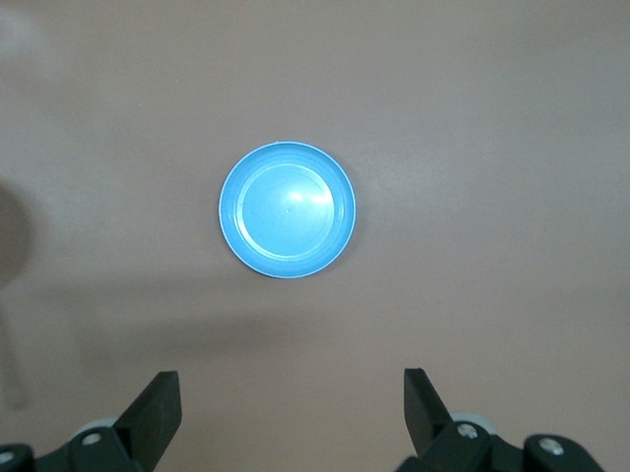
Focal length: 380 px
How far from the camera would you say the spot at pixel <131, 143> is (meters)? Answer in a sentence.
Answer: Seen from the camera, the spot at pixel <131, 143> lies at a depth of 0.564 meters.
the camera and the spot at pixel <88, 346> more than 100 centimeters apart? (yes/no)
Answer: no
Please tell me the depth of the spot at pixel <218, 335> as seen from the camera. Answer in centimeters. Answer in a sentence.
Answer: The depth of the spot at pixel <218, 335> is 58.2 centimeters.
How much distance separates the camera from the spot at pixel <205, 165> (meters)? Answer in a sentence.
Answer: The camera sees the spot at pixel <205, 165> at a depth of 0.568 meters.
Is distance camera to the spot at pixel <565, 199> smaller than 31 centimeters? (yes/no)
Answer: no
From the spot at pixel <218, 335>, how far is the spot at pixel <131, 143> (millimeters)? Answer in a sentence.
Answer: The distance separating the spot at pixel <218, 335> and the spot at pixel <131, 143> is roughly 318 millimeters.
